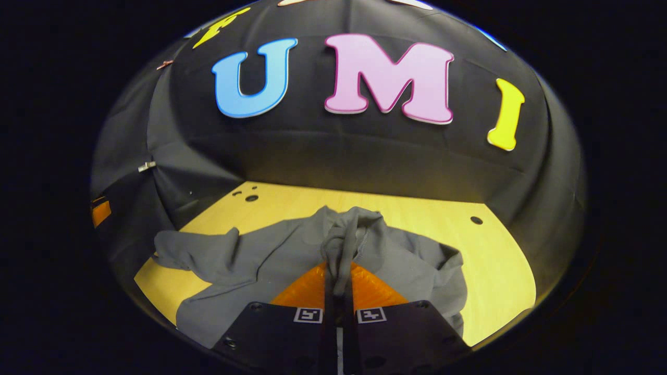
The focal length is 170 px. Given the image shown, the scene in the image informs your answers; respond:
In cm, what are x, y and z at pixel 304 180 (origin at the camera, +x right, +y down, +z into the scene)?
(-11.3, -4.7, 62.5)

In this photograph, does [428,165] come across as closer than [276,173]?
Yes

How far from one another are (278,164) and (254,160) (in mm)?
100

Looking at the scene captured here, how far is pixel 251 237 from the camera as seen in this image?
38.7 cm

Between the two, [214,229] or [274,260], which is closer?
[274,260]

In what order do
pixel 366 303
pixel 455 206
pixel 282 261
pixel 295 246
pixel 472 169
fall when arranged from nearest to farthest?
pixel 366 303 < pixel 282 261 < pixel 295 246 < pixel 472 169 < pixel 455 206

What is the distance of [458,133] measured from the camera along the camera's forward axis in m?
0.373

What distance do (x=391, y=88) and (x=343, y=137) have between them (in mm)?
217

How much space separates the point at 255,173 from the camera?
626mm

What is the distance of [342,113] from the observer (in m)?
0.415

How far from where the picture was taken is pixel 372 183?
1.887 feet

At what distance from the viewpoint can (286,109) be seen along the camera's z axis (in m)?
0.422

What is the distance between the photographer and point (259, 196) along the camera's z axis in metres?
0.610

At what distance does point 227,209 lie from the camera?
0.519 meters

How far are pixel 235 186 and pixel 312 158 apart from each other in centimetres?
43.3

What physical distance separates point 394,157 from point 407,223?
0.759ft

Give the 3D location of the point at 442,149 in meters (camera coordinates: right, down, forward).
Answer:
(0.334, -0.150, 0.426)
